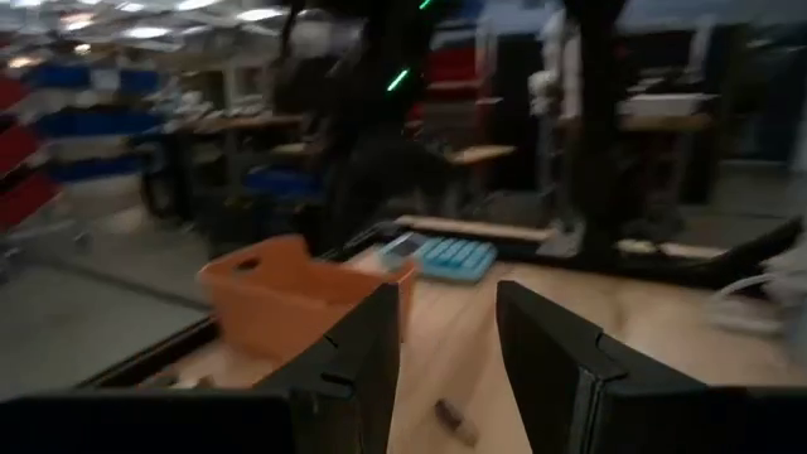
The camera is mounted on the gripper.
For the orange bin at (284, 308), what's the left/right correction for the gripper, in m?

About 0.115 meters left, I think.

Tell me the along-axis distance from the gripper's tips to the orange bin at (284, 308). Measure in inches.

Close to 8.2 inches.

